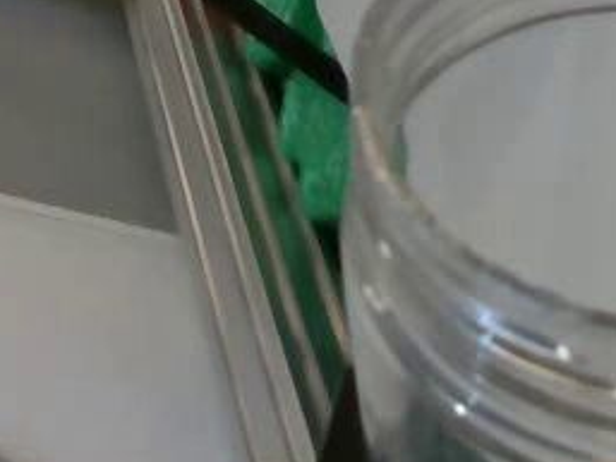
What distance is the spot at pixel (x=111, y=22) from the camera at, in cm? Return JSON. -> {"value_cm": 105.2}
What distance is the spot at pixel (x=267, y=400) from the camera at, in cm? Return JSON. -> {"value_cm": 72.9}
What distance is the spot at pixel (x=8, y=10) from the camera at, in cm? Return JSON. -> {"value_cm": 99.8}
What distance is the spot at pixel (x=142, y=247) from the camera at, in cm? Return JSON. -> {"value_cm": 87.0}
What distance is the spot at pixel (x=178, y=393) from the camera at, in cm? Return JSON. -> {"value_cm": 78.4}
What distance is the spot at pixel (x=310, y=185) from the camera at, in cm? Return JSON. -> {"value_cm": 82.7}
